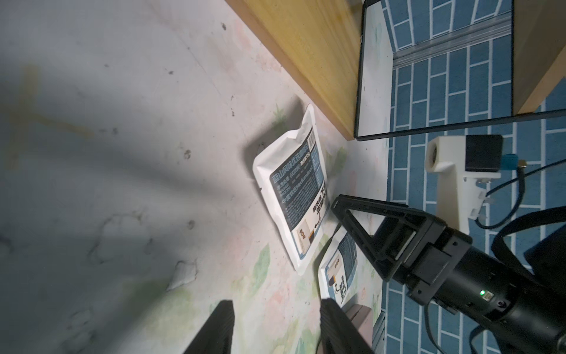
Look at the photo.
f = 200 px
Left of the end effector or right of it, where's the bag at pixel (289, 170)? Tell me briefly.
My answer: right.
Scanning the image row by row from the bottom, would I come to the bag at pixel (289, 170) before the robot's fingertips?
No.
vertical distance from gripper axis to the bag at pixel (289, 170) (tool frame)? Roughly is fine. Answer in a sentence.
I'd say 3 centimeters up.
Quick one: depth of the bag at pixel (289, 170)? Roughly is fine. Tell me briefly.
Somewhere near 15 centimeters.
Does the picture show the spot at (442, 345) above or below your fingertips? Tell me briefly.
In the picture, the spot at (442, 345) is below the fingertips.
